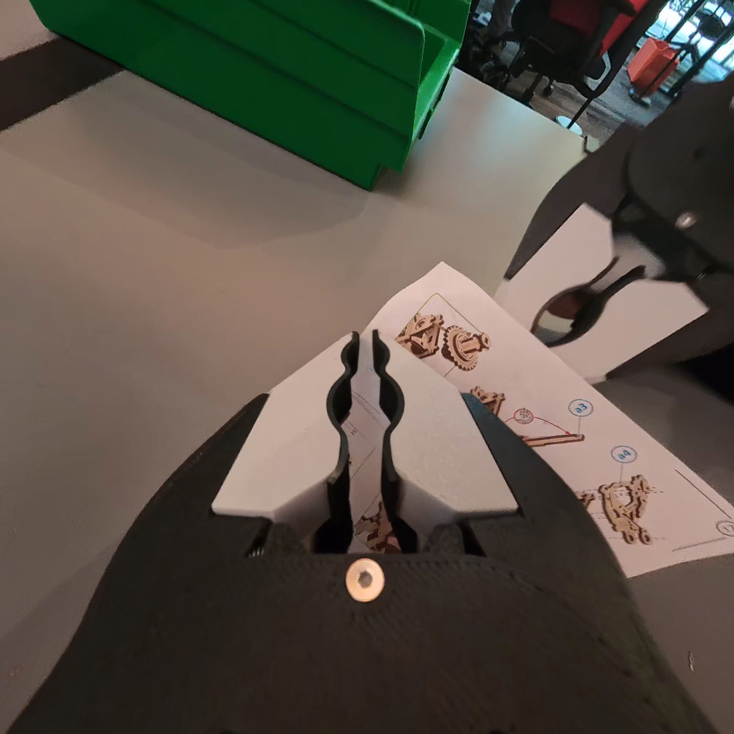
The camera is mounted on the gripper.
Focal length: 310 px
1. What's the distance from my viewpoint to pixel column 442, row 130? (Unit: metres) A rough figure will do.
0.33 metres
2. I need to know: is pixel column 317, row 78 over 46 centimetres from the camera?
No
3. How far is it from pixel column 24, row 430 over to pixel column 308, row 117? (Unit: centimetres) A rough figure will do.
24 centimetres
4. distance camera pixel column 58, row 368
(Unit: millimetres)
140 millimetres
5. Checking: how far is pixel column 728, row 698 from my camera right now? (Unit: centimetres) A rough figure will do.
16 centimetres
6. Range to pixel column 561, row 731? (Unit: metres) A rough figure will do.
0.04 metres
